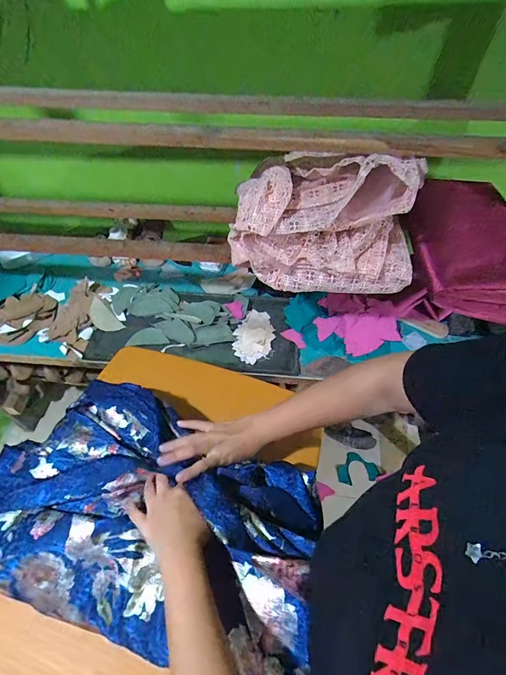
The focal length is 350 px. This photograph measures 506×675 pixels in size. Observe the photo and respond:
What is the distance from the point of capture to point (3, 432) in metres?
1.39

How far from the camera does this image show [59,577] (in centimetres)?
43.9

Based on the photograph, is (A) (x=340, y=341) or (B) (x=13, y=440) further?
(B) (x=13, y=440)

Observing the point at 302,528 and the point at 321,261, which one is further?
the point at 321,261

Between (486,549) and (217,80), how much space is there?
961mm

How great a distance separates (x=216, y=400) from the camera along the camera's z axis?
28.78 inches

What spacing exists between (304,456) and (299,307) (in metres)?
0.44

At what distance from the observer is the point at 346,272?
0.61 metres

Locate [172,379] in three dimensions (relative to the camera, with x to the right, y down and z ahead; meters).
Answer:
(-0.171, 0.088, 0.744)

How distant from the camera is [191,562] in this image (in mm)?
379

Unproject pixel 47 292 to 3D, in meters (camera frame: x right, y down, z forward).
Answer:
(-0.583, -0.129, 0.998)

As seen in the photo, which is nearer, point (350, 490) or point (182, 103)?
point (182, 103)

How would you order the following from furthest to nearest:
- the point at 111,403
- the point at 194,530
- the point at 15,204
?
the point at 15,204 → the point at 111,403 → the point at 194,530

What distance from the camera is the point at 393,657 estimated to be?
0.19 m

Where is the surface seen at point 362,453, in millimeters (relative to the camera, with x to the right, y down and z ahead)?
(408, 433, 1309)

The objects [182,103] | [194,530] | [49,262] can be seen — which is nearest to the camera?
[194,530]

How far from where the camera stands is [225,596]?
0.42 meters

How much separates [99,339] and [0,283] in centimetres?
37.0

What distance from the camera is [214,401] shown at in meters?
0.73

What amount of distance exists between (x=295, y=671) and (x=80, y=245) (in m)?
0.78

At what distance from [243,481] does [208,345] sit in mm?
427

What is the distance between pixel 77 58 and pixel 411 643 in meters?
1.11

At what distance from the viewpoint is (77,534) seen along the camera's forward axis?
44.1 centimetres
